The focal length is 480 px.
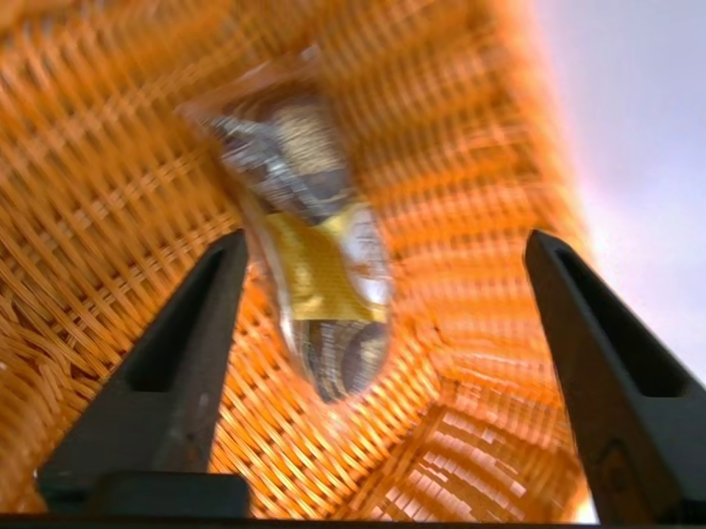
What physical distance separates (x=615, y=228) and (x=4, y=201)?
0.935 feet

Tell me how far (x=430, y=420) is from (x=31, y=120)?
21.0 cm

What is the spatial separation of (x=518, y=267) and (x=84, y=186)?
155 millimetres

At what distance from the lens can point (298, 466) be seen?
0.21m

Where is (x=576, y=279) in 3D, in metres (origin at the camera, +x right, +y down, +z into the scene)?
(0.048, 0.003, 0.103)

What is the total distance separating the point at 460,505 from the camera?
213mm

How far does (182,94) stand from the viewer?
16.1 cm

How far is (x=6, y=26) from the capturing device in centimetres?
12.9

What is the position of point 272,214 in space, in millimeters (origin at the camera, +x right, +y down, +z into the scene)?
(-26, -16, 152)

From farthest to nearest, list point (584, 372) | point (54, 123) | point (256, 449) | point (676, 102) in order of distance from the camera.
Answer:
point (676, 102)
point (256, 449)
point (54, 123)
point (584, 372)

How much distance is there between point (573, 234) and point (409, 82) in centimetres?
7.7

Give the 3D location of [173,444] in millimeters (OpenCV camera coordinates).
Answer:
(-26, 26, 68)

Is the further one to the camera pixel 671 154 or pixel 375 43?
pixel 671 154

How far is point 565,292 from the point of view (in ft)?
0.32

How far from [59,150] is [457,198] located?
0.441 ft

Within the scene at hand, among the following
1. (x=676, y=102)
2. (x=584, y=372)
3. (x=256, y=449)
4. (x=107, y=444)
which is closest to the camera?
(x=107, y=444)

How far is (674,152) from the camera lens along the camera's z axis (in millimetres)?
238

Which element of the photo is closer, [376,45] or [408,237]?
[376,45]

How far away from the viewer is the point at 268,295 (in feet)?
0.63

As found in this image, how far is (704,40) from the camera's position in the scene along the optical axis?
8.11 inches

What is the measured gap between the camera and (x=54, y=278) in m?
0.14

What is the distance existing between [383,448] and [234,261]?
0.16m

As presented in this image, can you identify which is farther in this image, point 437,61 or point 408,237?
point 408,237
